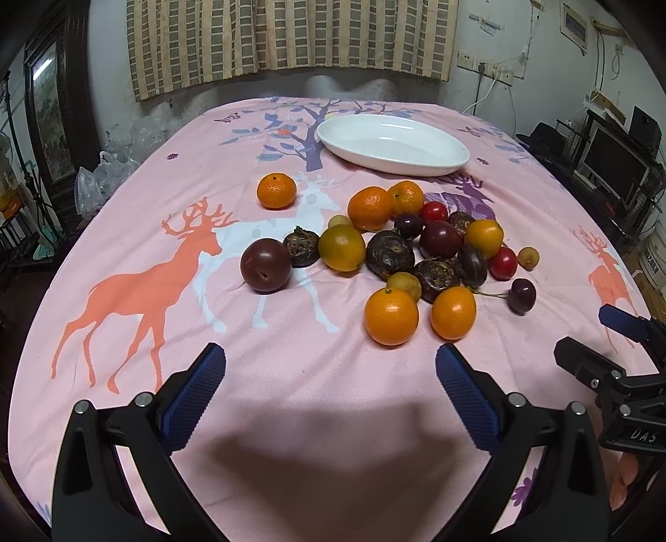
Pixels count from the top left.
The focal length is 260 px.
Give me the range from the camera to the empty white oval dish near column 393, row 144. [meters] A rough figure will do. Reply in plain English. The camera is 0.41 metres from the empty white oval dish near column 393, row 144.
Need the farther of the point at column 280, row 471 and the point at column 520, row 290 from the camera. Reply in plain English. It would be the point at column 520, row 290.
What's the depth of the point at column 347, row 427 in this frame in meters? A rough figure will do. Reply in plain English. The camera is 0.13 metres from the point at column 347, row 427.
